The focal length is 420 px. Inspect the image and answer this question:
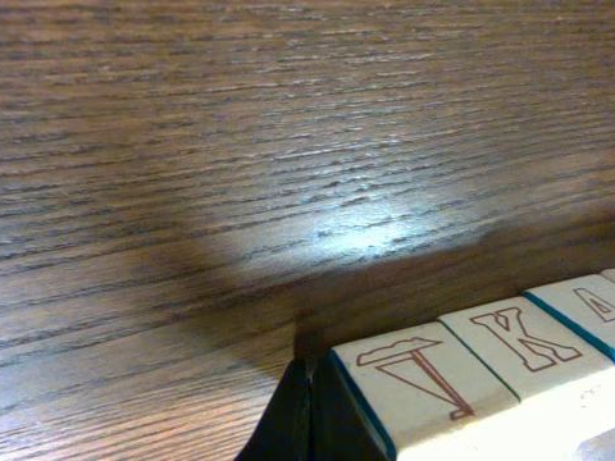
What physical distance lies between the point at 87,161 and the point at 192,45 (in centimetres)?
2.4

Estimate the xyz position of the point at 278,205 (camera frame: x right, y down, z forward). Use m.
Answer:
(-0.005, -0.005, 0.078)

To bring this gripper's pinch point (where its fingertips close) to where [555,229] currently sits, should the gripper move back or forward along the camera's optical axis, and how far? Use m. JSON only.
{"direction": "forward", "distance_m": 0.018}

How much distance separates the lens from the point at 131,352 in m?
0.08

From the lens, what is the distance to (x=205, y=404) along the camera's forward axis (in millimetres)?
93

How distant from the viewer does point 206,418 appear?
0.10m

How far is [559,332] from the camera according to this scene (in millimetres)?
102

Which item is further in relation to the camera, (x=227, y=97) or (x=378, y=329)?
(x=378, y=329)

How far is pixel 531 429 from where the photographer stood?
0.293ft

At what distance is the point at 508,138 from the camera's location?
92mm

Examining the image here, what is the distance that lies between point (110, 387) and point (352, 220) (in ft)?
0.19

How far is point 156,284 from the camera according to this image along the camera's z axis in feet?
0.25

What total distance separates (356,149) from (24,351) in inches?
2.73

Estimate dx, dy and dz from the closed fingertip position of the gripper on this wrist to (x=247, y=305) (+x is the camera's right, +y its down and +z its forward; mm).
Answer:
(-13, -19, -9)

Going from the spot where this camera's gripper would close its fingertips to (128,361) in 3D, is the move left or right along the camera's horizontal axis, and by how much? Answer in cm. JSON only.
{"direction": "left", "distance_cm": 3.6}

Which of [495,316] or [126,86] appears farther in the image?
[495,316]

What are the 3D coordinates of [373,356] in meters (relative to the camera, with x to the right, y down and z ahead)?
(0.015, 0.028, 0.093)

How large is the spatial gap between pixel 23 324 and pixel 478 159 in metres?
0.09

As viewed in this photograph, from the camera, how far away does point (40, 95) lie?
2.29 inches

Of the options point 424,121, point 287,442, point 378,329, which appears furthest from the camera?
point 378,329

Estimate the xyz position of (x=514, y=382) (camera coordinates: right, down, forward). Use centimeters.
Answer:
(4.4, 3.2, 8.7)

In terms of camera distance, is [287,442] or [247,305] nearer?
[287,442]

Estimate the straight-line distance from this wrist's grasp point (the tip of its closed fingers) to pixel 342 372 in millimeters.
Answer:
9

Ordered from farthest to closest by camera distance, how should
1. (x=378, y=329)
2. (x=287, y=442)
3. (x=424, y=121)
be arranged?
1. (x=378, y=329)
2. (x=424, y=121)
3. (x=287, y=442)

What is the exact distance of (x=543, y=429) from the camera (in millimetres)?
92
